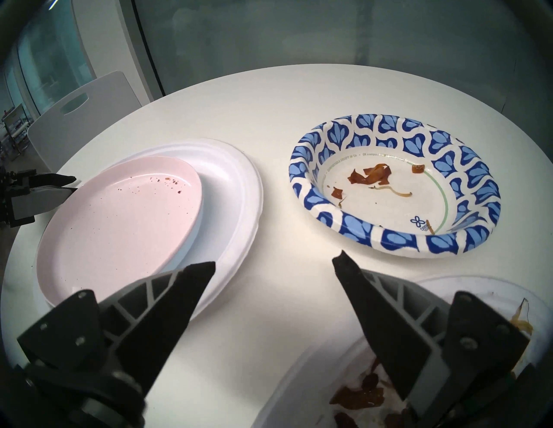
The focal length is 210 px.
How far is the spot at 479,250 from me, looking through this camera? 14.9 cm
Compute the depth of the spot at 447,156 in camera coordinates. 18.9 cm
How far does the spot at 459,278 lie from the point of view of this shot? 12.0 cm
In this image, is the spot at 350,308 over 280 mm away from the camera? no
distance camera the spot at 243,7 57.1 cm
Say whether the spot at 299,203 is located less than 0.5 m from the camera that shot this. yes
